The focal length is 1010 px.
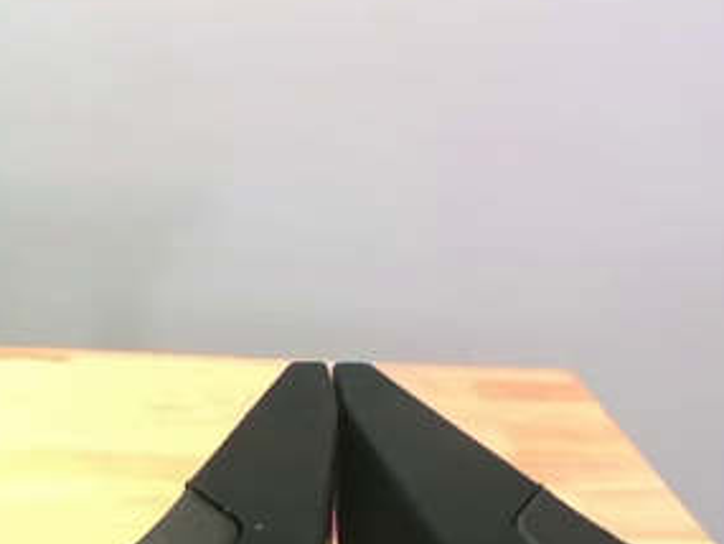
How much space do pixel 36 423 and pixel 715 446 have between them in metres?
1.037

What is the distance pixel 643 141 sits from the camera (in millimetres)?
1118

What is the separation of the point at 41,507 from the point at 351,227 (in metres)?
0.717

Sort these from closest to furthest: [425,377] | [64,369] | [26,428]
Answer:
[26,428]
[64,369]
[425,377]

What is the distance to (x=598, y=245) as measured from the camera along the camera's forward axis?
115.8cm

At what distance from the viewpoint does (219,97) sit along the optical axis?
1007 mm

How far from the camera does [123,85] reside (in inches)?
38.61

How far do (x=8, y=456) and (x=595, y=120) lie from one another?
81.9 centimetres

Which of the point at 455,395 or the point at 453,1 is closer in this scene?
the point at 455,395

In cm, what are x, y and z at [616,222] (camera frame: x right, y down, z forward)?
(27.9, -5.6, 115.0)

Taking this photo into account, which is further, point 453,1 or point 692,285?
point 692,285

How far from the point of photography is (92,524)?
0.396 meters

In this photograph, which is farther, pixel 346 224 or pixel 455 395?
pixel 346 224

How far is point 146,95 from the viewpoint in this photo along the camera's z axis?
990mm

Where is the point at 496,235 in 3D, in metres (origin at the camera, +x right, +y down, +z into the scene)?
(0.146, -0.042, 1.130)

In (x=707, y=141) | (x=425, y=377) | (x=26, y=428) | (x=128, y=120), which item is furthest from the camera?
(x=707, y=141)

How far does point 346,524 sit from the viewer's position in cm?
9.4

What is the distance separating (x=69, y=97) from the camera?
97.5 centimetres

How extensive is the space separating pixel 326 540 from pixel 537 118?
3.438 ft

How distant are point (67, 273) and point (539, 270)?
0.524m

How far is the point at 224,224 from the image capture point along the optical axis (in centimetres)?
106.2

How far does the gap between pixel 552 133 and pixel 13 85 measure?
1.852 feet

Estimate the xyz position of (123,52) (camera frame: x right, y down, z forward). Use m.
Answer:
(-0.237, -0.218, 0.968)
